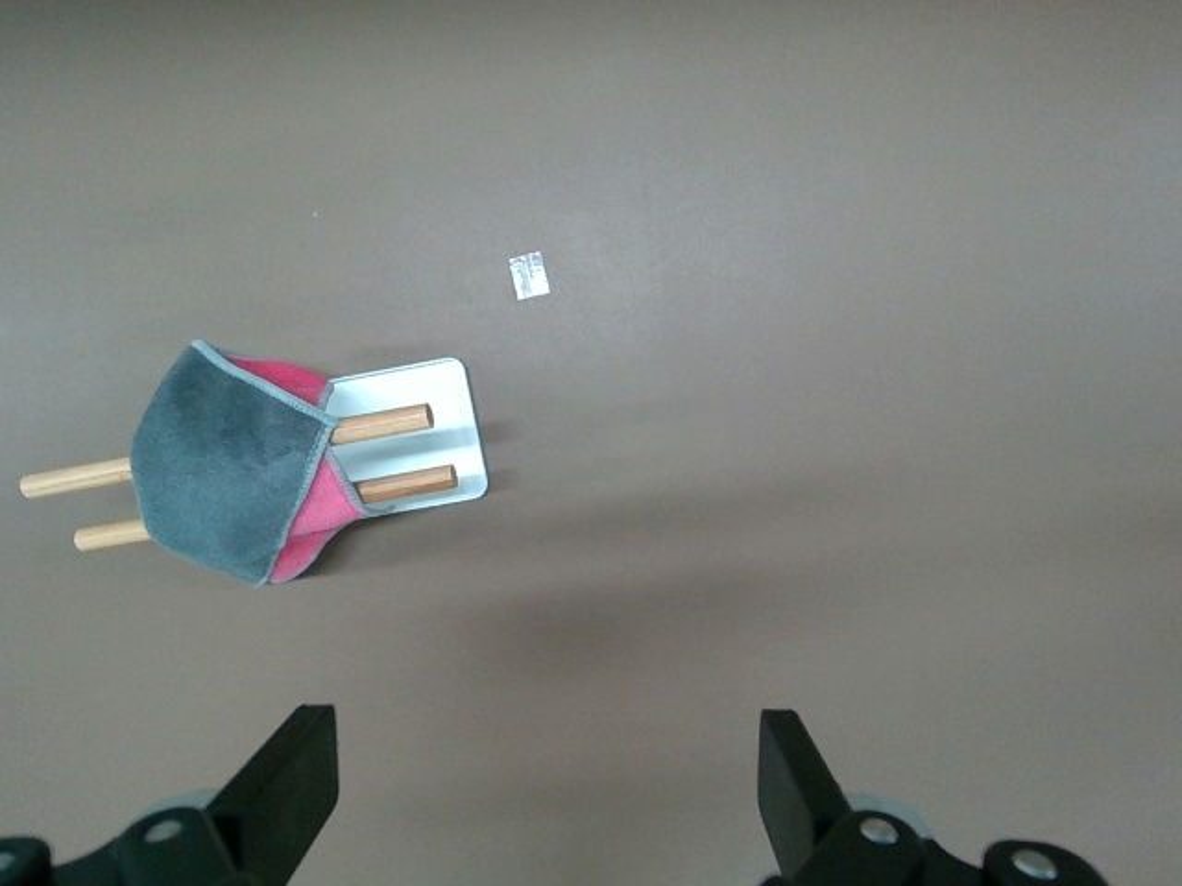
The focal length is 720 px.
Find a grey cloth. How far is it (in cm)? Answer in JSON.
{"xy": [228, 451], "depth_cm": 40.9}
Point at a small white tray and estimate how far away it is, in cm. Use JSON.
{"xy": [436, 383], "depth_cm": 52.7}
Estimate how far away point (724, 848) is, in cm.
56.7
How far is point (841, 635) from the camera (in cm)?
54.7
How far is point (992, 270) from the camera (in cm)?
51.8
